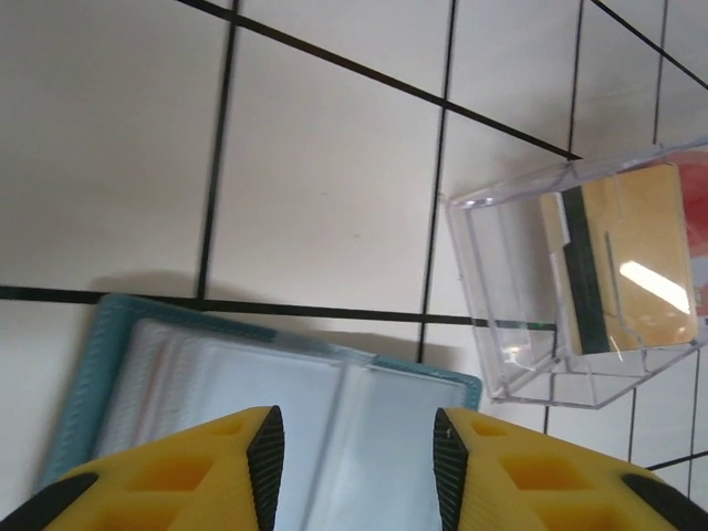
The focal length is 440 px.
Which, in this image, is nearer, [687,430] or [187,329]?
[187,329]

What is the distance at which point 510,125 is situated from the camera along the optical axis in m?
0.228

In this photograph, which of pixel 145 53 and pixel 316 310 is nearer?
pixel 145 53

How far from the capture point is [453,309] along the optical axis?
0.209 meters

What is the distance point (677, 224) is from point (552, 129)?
8.4 cm

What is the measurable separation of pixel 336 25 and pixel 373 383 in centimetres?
14.5

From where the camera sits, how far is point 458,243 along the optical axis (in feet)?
0.690

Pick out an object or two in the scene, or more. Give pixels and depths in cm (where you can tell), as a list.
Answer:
- flat teal card holder [343,387]: 17.5 cm
- clear plastic tray [503,299]

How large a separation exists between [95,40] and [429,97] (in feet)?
0.433

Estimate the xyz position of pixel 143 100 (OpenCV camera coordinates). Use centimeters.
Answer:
(-6.6, -5.3, 13.7)

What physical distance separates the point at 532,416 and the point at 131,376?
20.7cm

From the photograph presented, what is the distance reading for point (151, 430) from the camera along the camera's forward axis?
0.141 meters

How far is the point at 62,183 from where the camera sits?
0.127 meters

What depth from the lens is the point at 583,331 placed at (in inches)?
8.66

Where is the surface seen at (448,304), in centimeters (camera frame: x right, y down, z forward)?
(4.6, 1.7, 20.8)

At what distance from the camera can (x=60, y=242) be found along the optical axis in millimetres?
127

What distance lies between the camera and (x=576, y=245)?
0.685 feet

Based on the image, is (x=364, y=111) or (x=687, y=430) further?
(x=687, y=430)
